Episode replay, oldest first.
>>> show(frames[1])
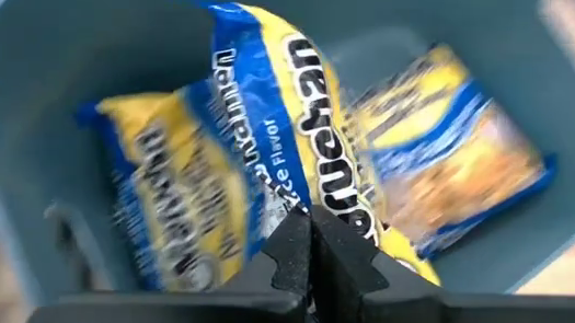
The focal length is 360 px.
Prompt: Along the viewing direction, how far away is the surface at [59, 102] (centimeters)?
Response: 14.8 centimeters

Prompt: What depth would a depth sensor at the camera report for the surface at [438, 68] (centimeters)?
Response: 25.0 centimeters

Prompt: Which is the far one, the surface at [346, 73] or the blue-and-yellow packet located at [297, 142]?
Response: the surface at [346, 73]

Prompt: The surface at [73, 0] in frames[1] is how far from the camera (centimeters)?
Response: 12.8 centimeters

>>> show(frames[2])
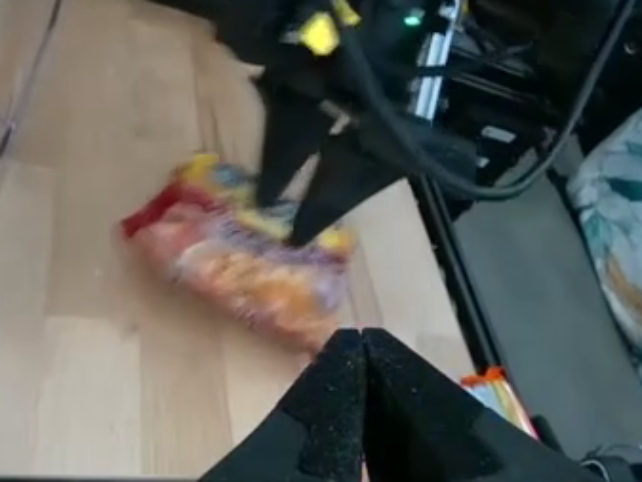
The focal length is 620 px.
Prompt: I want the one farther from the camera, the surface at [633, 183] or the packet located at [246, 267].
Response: the surface at [633, 183]

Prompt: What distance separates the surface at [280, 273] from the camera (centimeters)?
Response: 35.6 centimeters

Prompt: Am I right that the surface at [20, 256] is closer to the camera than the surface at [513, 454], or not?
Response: no

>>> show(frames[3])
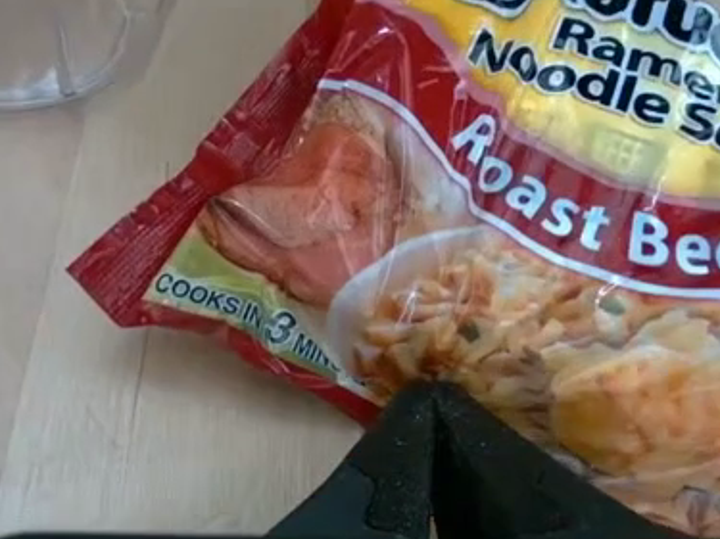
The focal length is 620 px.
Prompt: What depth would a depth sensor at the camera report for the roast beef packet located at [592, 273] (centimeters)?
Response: 10.3 centimeters

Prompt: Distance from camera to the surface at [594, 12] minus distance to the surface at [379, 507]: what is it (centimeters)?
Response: 5.7 centimeters

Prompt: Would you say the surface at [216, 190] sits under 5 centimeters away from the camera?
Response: no

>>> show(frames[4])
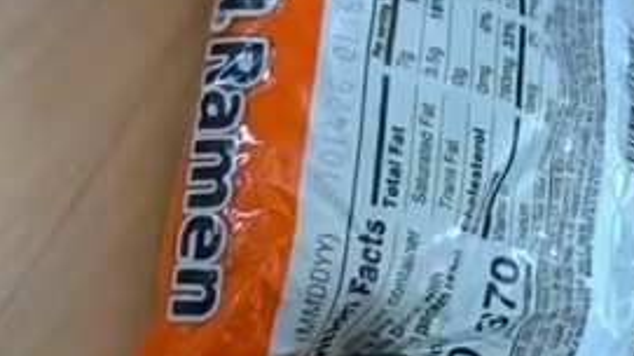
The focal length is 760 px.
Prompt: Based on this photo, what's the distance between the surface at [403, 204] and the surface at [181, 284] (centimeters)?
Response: 3.5 centimeters

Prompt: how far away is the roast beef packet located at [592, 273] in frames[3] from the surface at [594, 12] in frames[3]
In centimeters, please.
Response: 5.3 centimeters

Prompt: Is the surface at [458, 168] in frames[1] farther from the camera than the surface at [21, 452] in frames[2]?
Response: no

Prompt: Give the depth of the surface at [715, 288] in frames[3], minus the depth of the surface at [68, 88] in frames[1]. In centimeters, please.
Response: -4.8 centimeters

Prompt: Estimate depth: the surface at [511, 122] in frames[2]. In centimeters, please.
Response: 72.5 centimeters

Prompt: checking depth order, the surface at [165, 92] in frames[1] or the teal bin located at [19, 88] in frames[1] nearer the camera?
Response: the teal bin located at [19, 88] in frames[1]

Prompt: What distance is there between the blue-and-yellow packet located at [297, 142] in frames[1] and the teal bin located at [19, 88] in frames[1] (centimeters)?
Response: 10.5 centimeters

